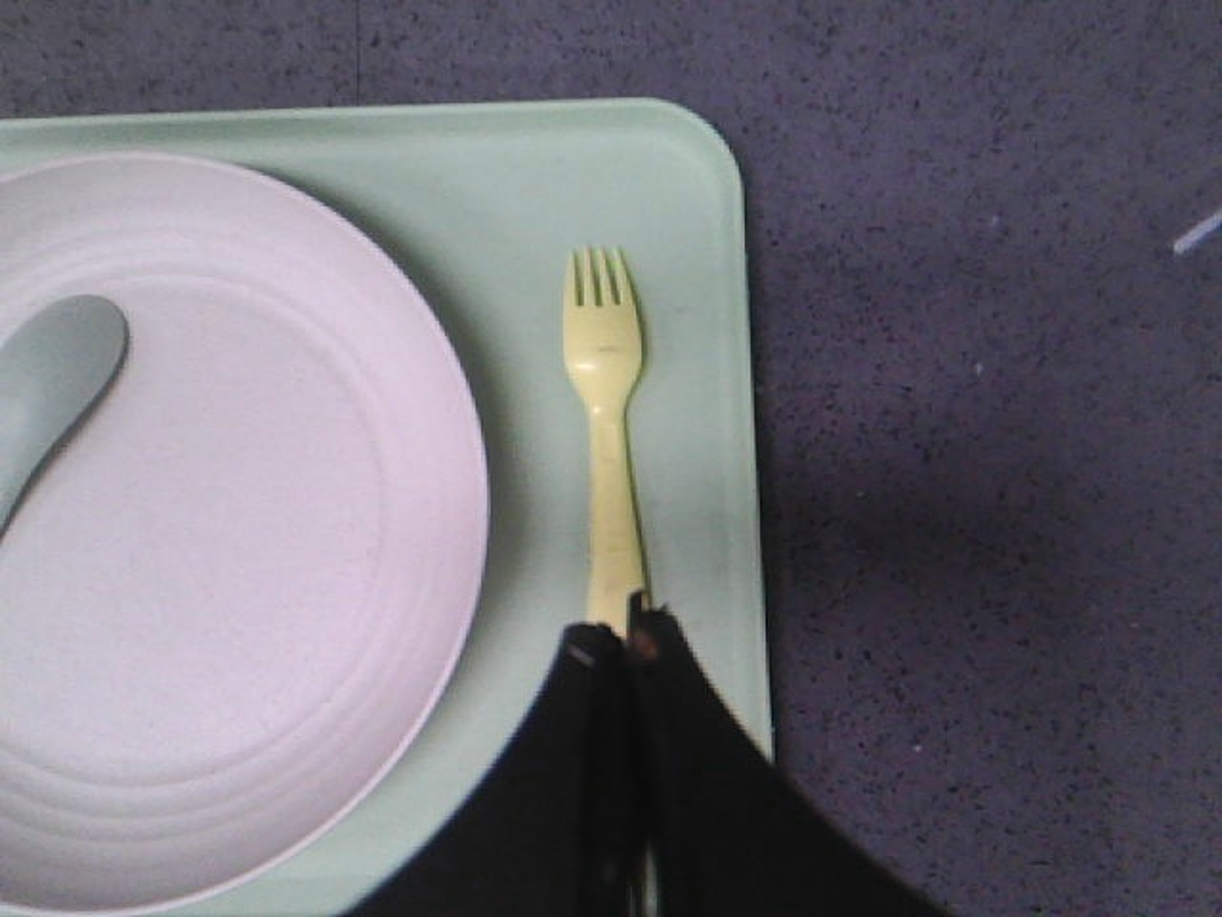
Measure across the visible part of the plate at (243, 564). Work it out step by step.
Actual size ≈ 20.9 cm
Edge pixels: (244, 169), (244, 879)
Size in the image = 879 − 169 = 710 px
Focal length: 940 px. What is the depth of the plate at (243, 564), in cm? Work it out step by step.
Distance = focal length × actual size / size in the image = 940 × 20.9 / 710 = 27.7 cm
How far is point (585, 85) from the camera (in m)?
0.34
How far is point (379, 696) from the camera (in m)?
0.29
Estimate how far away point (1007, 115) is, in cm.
33.2
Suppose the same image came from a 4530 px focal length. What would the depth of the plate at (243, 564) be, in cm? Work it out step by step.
Distance = focal length × actual size / size in the image = 4530 × 20.9 / 710 = 133.3 cm
